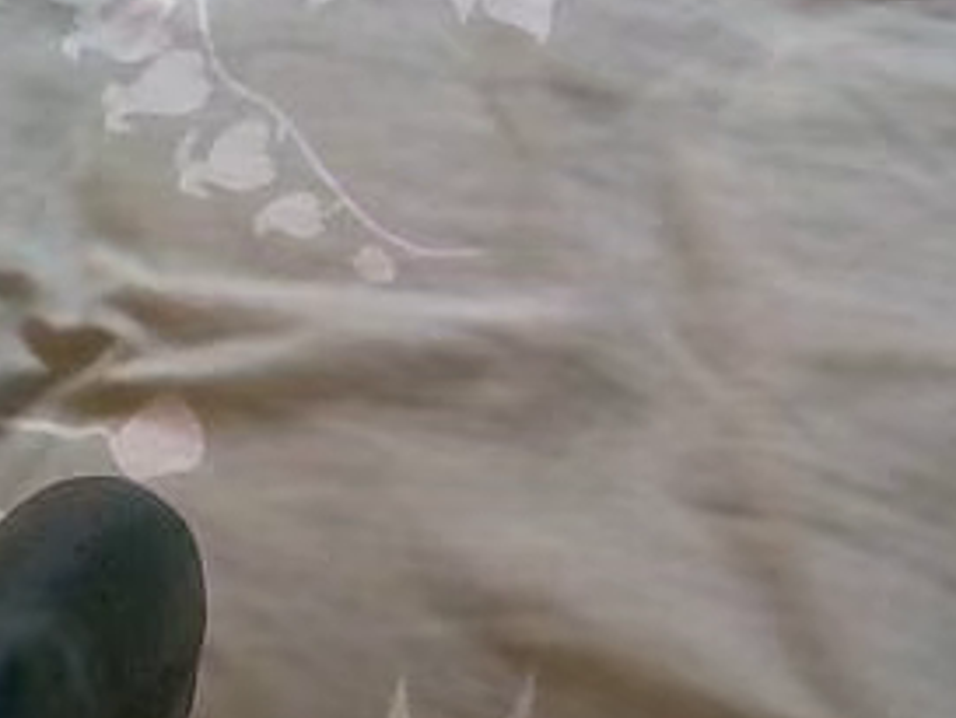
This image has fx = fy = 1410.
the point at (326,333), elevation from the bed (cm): 0.0
